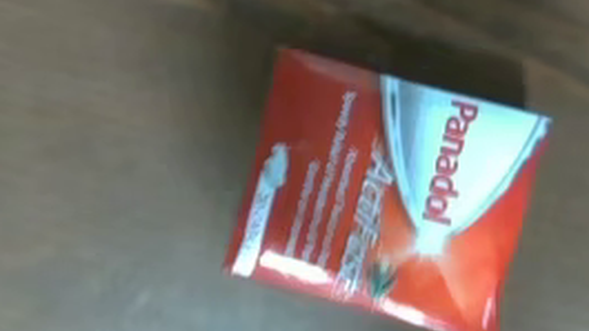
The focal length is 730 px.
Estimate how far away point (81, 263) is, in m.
0.245
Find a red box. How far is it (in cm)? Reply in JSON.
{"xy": [394, 161], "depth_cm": 21.5}
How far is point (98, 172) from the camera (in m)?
0.247
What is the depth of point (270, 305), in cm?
24.4
